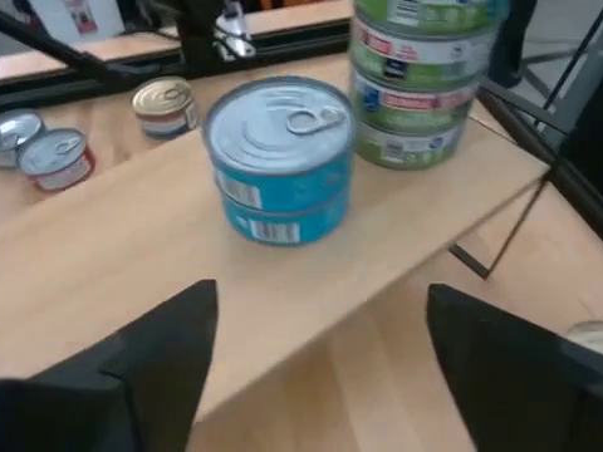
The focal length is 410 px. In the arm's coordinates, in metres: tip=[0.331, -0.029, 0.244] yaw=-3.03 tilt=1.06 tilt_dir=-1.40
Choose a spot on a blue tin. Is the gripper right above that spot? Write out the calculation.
Blue tin: pixel (279, 127)
Going straight down, the gripper lands at: (335, 410)
Gap right in the picture ~ -0.020 m
Gap up in the picture ~ 0.128 m
Picture right, in the arm's axes = (cos(yaw), sin(yaw)) = (cos(-3.03), sin(-3.03)) = (-0.994, -0.111)
Picture up, in the arm's axes = (-sin(yaw), cos(yaw)) = (0.111, -0.994)
Move = gap right * picture right + gap up * picture up = -0.020 * (-0.994, -0.111) + 0.128 * (0.111, -0.994) = (0.034, -0.125) m
New position = tip + move = (0.331, -0.029) + (0.034, -0.125) = (0.365, -0.154) m
Length of the move = sqrt(0.034**2 + (-0.125)**2) = 0.130 m
Lined up (within 0.02 m)? 0.130 >= 0.02, so no
